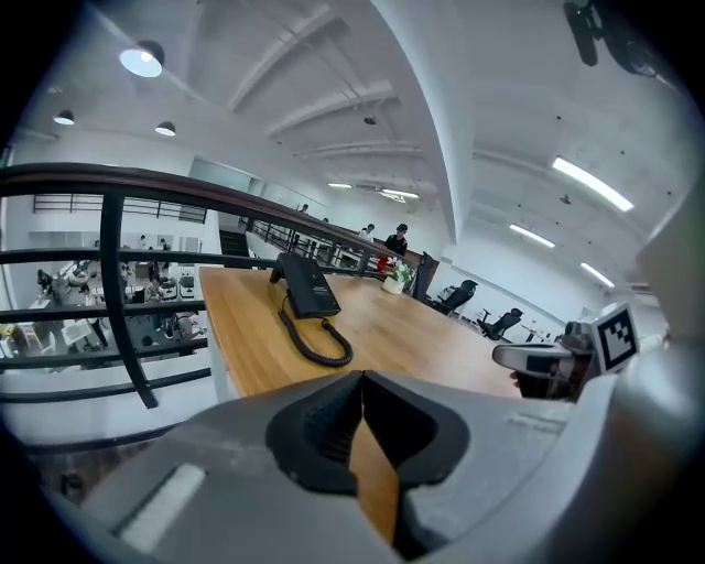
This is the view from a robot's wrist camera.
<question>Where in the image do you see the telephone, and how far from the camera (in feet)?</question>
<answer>(305, 289), 1.2 feet</answer>
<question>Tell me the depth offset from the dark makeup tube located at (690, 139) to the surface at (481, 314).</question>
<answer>I don't see a dark makeup tube.</answer>
